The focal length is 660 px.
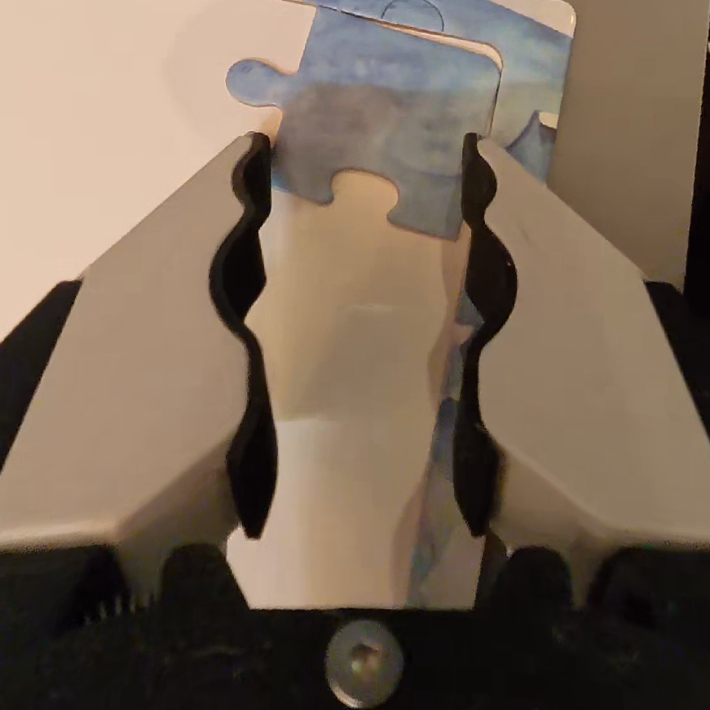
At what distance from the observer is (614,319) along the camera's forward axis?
8.8 centimetres

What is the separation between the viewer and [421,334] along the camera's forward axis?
0.497 feet

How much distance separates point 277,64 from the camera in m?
0.145

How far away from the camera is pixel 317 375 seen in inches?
5.99

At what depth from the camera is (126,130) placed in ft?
0.480

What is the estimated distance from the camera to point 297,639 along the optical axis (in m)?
0.058

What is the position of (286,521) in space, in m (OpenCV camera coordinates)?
(-0.015, 0.033, 0.155)

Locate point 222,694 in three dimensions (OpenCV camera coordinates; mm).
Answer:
(-10, 24, 55)

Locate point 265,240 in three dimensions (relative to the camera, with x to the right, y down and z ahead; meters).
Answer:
(-0.020, -0.028, 0.149)

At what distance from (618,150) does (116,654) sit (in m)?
0.141

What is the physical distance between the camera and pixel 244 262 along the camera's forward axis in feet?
0.341

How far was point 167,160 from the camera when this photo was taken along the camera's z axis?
0.147 meters

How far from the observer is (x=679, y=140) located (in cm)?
14.7
